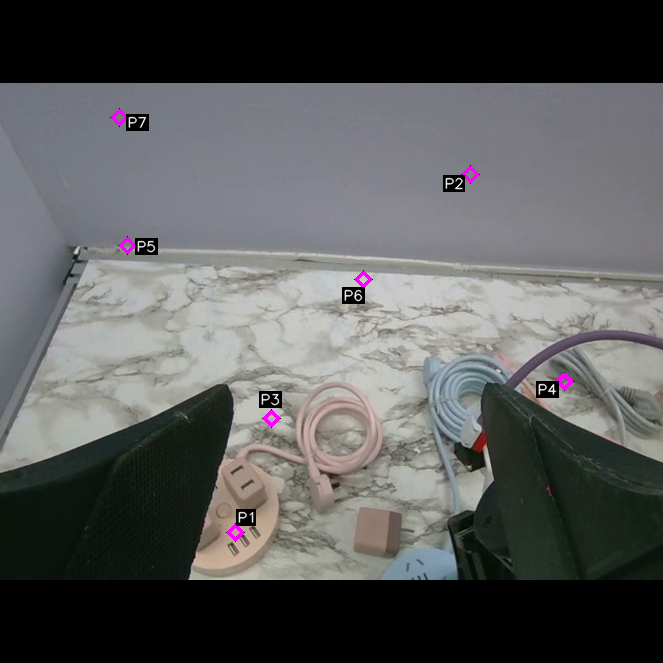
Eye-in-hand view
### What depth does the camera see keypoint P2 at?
63.6 cm

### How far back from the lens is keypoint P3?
55.5 cm

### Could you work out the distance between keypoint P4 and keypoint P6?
33.8 cm

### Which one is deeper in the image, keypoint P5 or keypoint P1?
keypoint P5

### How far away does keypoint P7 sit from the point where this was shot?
58.3 cm

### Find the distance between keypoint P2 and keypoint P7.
46.6 cm

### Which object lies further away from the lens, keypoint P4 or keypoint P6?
keypoint P6

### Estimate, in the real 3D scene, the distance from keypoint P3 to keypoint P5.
38.6 cm

